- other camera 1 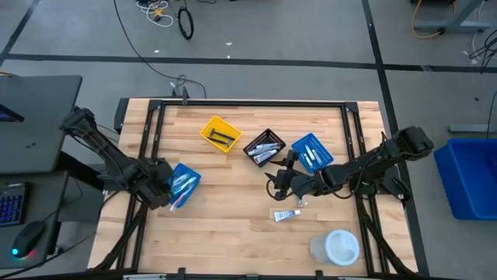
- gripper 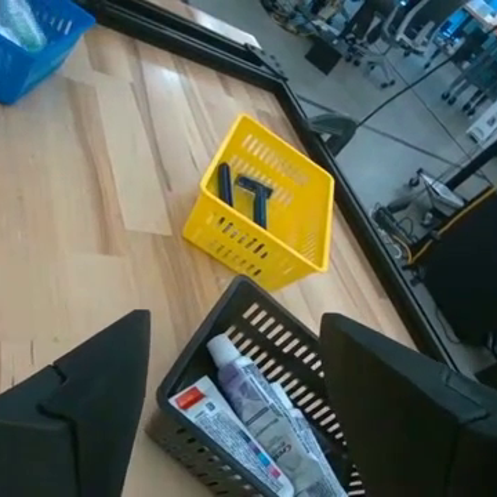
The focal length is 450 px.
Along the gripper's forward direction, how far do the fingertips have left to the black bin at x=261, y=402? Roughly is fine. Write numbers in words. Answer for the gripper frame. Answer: twelve centimetres
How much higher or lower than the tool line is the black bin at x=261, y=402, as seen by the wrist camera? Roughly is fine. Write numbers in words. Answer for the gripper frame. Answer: twelve centimetres down
